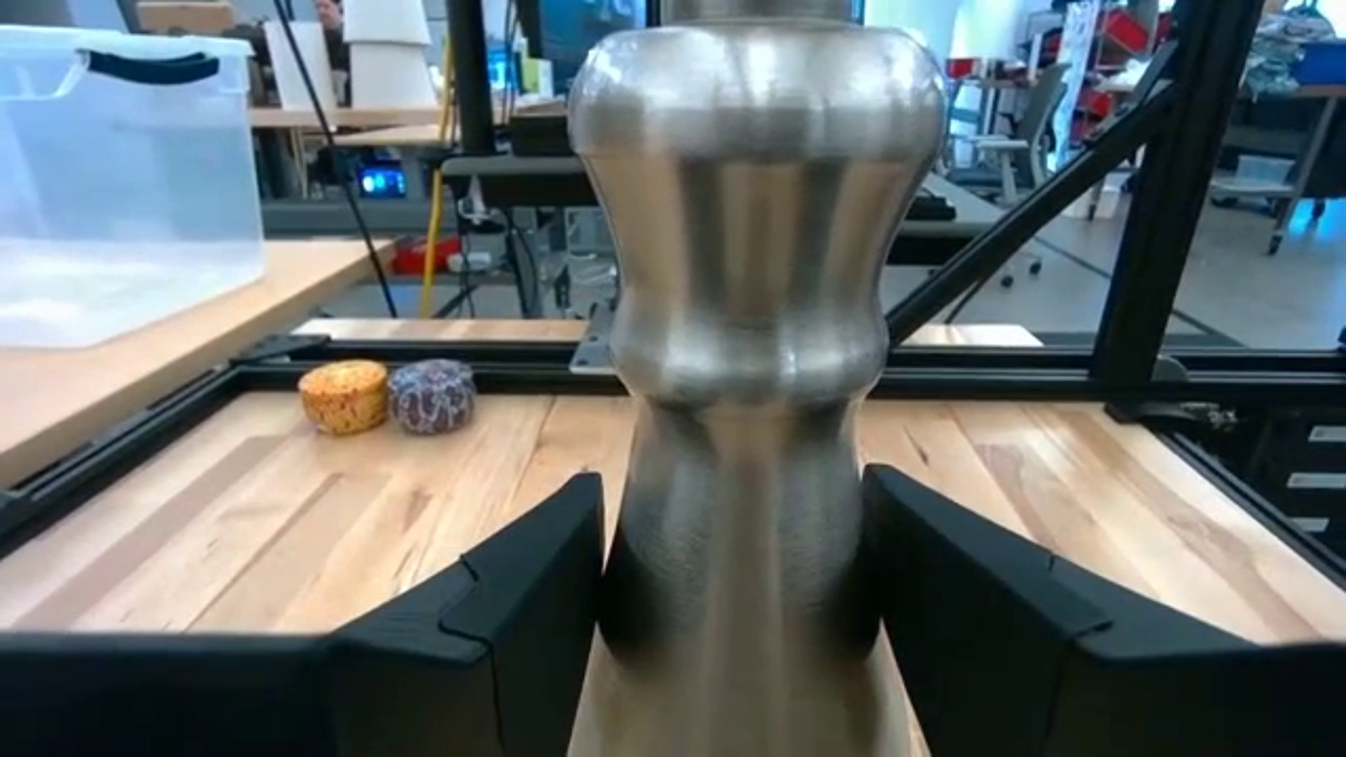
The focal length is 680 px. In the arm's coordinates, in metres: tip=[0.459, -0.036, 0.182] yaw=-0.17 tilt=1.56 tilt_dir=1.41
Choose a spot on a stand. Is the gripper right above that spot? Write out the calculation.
Stand: pixel (747, 360)
Spot straight below the gripper: below the image
Offset right in the image ≈ -0.002 m
Offset up in the image ≈ -0.024 m, after correcting for the viewing angle (in raw pixels, the point is above the landing spot)
Image right, in the arm's axes = (cos(yaw), sin(yaw)) = (cos(-0.17), sin(-0.17)) = (0.986, -0.169)
Image up, in the arm's axes = (-sin(yaw), cos(yaw)) = (0.169, 0.986)
Move = offset right × image right + offset up × image up = -0.002 × (0.986, -0.169) + (-0.024) × (0.169, 0.986) = (-0.006, -0.023) m
Target = tip + move = (0.459, -0.036) + (-0.006, -0.023) = (0.453, -0.059) m
Distance to move = √((-0.006)² + (-0.023)²) = 0.024 m
Lined up (within 0.02 m)? 0.024 ≥ 0.02, so no
